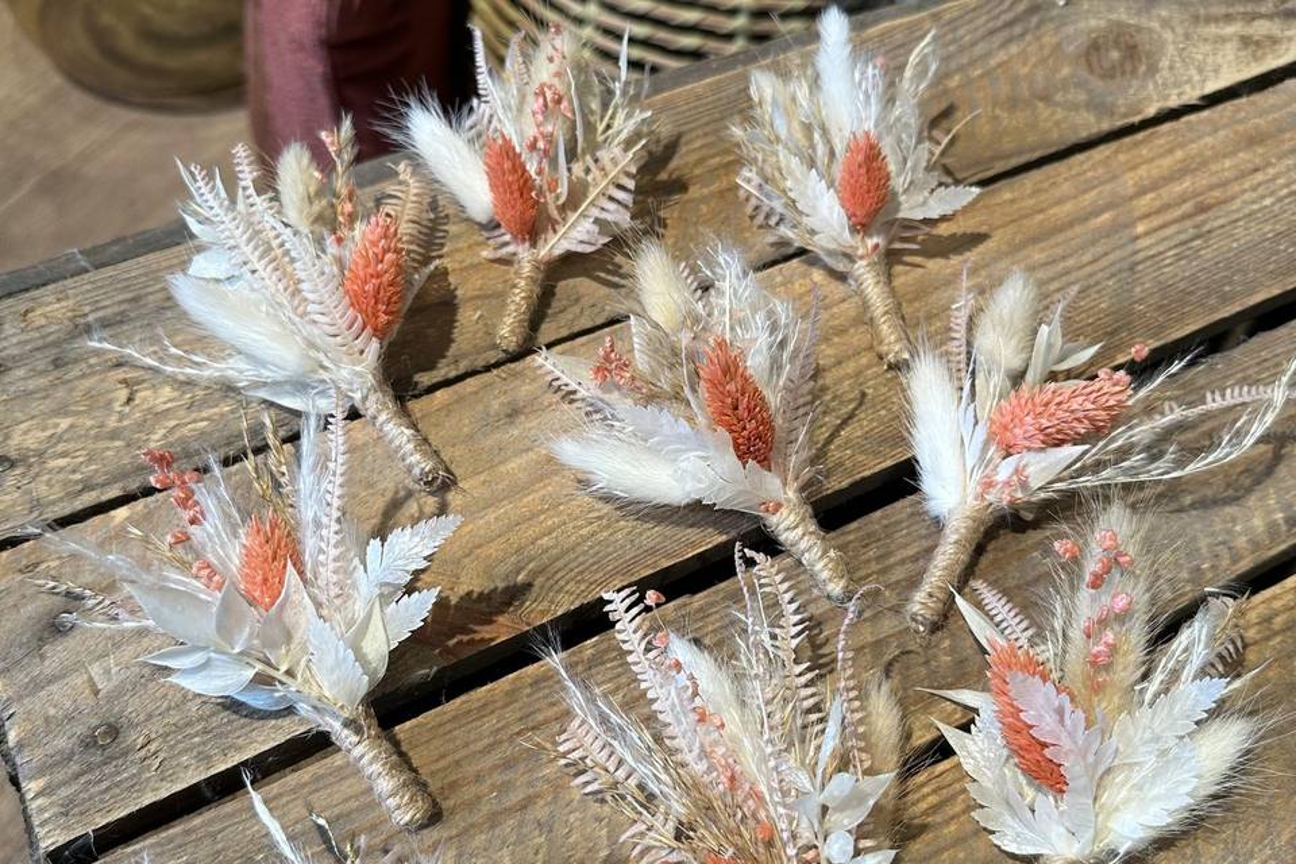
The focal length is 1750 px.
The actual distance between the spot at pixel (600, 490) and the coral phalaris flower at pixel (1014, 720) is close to 4.9 inches.
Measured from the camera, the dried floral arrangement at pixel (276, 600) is 17.0 inches away.
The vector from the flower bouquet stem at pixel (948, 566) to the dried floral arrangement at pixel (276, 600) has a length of 6.8 inches.
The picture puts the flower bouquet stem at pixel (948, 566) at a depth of 18.1 inches.
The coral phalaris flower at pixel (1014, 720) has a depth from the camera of 16.7 inches.
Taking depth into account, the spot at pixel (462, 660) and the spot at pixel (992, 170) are 8.7 inches apart.
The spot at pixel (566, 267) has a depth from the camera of 20.1 inches.
